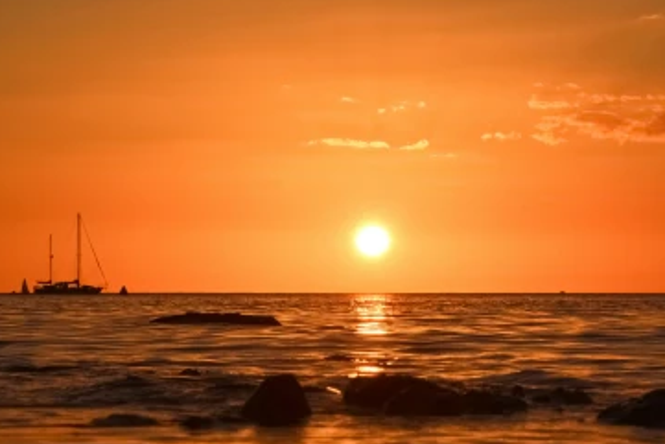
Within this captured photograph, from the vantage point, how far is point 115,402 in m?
29.9

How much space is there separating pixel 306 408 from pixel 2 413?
6.19 m

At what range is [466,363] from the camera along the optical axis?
147 feet

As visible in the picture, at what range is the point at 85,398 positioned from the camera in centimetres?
3057

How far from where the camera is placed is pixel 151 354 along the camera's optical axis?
50395 millimetres

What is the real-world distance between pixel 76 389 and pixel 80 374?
5309mm

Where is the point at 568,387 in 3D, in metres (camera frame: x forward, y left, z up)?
(34.02, -6.22, -4.38)

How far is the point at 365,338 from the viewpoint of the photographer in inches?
2611

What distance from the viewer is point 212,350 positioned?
53.3 m

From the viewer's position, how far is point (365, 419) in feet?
87.6

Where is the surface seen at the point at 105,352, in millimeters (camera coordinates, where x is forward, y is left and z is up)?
(51400, 8904, -5153)

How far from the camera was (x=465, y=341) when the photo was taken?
61.7 m

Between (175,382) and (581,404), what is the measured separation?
11586mm

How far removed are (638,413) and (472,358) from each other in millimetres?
22494

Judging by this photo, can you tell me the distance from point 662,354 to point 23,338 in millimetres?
30738

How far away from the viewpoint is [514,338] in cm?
6520

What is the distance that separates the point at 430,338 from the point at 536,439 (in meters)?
43.6

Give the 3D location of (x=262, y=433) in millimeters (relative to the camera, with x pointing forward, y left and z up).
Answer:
(23880, 1279, -3891)
